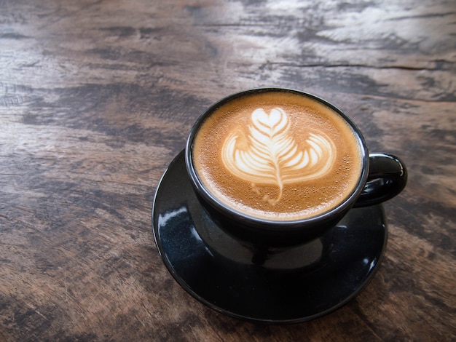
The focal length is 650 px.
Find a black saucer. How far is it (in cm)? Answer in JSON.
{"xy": [259, 268], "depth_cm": 39.5}
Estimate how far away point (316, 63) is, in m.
0.528
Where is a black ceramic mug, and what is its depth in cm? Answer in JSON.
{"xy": [283, 166], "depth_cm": 39.3}
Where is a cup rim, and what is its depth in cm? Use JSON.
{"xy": [268, 221], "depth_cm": 35.6}
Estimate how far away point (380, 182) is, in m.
0.398
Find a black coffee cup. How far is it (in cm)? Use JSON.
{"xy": [301, 230], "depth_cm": 36.1}
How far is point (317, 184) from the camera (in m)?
0.383
